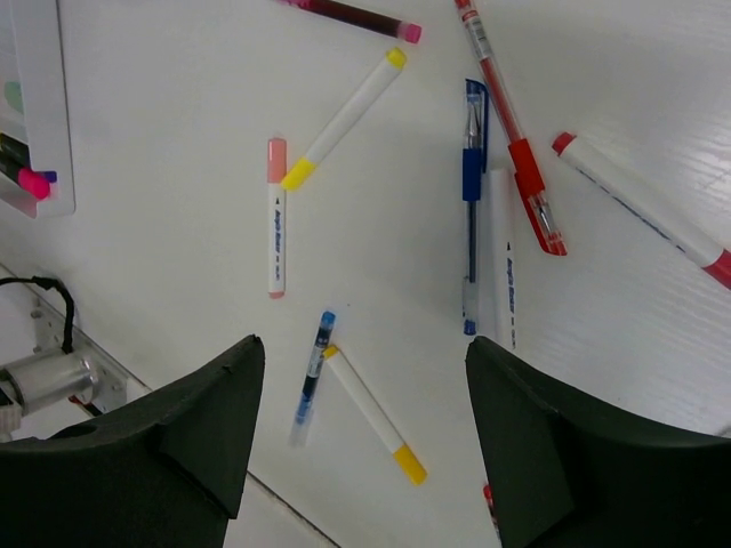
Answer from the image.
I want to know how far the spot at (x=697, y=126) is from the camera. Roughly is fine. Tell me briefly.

Somewhere near 20 cm.

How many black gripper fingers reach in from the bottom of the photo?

Two

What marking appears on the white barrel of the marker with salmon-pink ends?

It has dark printed lettering running along its length.

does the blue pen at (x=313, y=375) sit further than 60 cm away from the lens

no

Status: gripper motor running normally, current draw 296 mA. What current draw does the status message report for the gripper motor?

296 mA

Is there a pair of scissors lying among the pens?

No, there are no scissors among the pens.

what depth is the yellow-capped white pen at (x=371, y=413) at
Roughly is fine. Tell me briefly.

Roughly 34 cm.

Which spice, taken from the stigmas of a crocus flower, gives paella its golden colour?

Saffron

